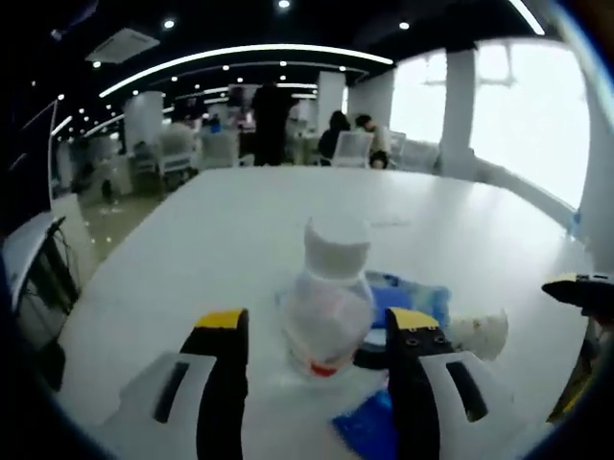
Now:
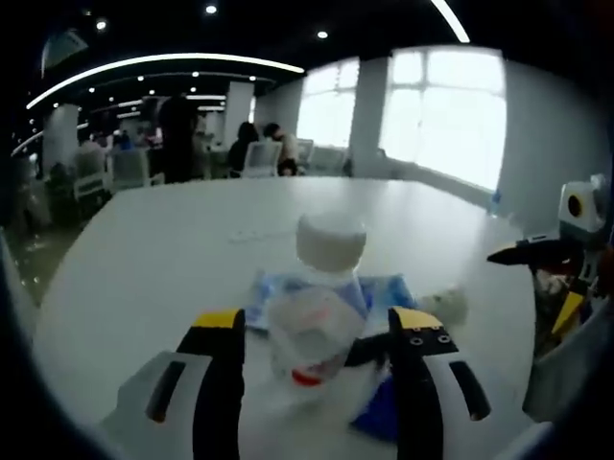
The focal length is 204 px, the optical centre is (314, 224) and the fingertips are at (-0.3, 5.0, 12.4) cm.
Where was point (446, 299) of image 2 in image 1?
[485, 327]
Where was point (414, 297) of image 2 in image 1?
[452, 316]
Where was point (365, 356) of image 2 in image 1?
[381, 364]
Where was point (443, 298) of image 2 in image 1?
[483, 325]
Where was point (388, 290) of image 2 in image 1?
[428, 303]
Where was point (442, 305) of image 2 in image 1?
[479, 332]
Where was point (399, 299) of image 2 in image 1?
[437, 314]
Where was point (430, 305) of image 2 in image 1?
[467, 330]
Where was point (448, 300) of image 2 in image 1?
[487, 328]
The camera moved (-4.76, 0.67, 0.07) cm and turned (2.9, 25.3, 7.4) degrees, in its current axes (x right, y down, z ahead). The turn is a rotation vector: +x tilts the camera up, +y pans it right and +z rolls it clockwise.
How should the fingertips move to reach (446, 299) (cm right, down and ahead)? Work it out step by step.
In image 1: (485, 327)
Lens distortion: too large to triangulate
Estimated depth: about 20.8 cm
Right of the camera: about 16.9 cm
Down from the camera: about 9.6 cm
From the fingertips = (right, down, depth) - fingertips = (16.9, 9.6, 20.8) - (-0.3, 5.0, 12.4) = (17.2, 4.6, 8.4) cm
Between the fingers? no
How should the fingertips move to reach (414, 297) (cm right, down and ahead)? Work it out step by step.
In image 1: (452, 316)
Lens distortion: too large to triangulate
Estimated depth: about 22.5 cm
Right of the camera: about 12.7 cm
Down from the camera: about 9.3 cm
From the fingertips = (right, down, depth) - fingertips = (12.7, 9.3, 22.5) - (-0.3, 5.0, 12.4) = (13.0, 4.3, 10.1) cm
Between the fingers? no
